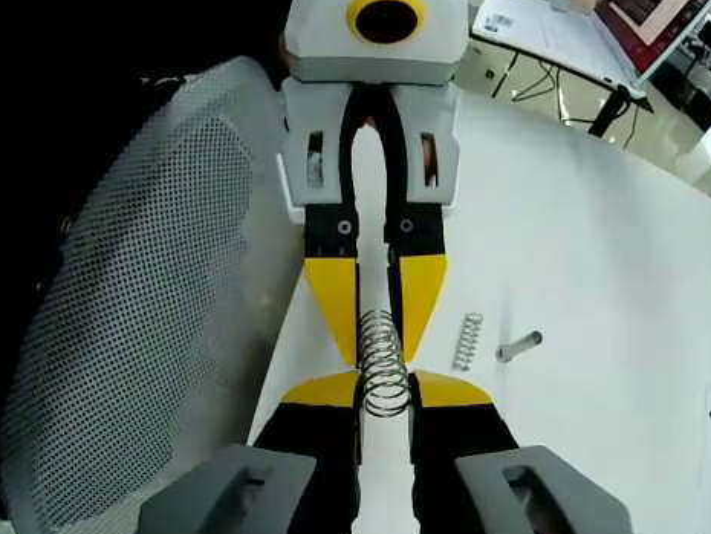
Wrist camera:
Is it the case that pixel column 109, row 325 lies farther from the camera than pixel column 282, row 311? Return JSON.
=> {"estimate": false}
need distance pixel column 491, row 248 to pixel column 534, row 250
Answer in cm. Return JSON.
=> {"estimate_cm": 5.5}
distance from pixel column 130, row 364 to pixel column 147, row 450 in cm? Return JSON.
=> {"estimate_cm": 6.8}
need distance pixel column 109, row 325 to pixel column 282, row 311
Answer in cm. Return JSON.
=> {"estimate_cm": 17.5}
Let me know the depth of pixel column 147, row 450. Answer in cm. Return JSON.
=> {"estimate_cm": 17.2}
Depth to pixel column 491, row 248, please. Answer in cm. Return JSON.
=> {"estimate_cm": 31.7}
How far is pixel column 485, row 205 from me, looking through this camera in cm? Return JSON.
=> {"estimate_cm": 34.4}
